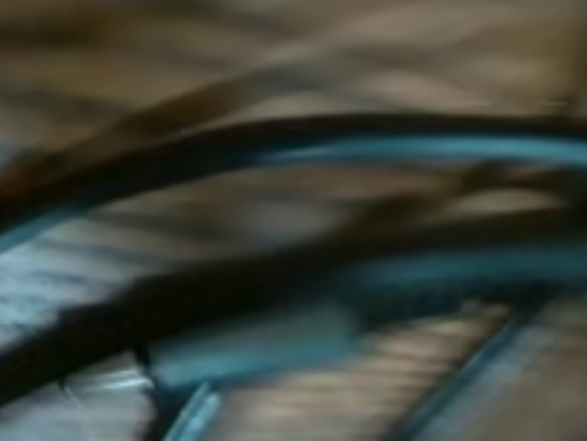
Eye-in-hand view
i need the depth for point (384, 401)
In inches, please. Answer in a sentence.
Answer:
The distance from the camera to point (384, 401) is 5.3 inches.
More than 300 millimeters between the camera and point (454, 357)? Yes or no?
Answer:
no
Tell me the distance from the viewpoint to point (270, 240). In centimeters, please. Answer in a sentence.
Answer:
From where the picture was taken, point (270, 240) is about 10.3 centimeters away.
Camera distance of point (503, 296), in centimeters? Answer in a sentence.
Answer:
The distance from the camera to point (503, 296) is 12.5 centimeters.
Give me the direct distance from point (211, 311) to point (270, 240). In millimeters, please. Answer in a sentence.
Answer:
Point (270, 240) lies at a distance from point (211, 311) of about 11 millimeters.
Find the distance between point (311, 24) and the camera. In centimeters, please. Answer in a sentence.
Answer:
The range from the camera to point (311, 24) is 8.6 centimeters.
